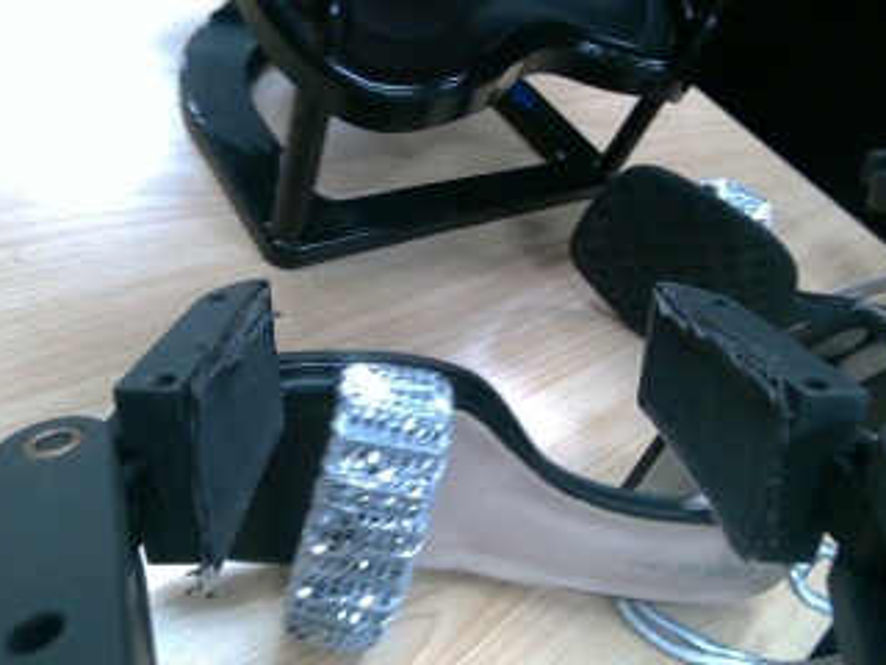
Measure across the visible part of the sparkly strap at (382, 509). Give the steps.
True size ≈ 3.1 cm
Endpoints: (313, 493), (428, 521)
Apparent size = √((428 − 313)² + (521 − 493)²) = 118 px
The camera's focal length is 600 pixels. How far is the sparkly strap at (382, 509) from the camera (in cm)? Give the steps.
Distance = focal length × true size / apparent size = 600 × 3.1 / 118 = 15.8 cm
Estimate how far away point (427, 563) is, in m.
0.22
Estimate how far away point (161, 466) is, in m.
0.07
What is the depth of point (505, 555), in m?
0.21
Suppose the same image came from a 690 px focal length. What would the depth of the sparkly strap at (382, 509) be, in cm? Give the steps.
Distance = focal length × true size / apparent size = 690 × 3.1 / 118 = 18.1 cm
